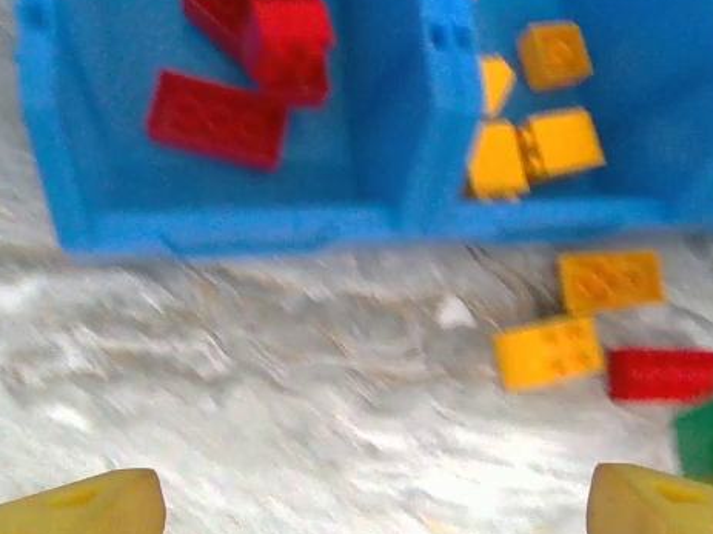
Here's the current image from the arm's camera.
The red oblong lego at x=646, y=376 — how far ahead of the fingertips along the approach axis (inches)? 8 in
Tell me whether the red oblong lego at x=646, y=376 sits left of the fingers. Nope
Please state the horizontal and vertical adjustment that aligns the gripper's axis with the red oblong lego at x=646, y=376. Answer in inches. 6 in right, 5 in down
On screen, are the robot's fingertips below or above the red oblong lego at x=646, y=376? Below
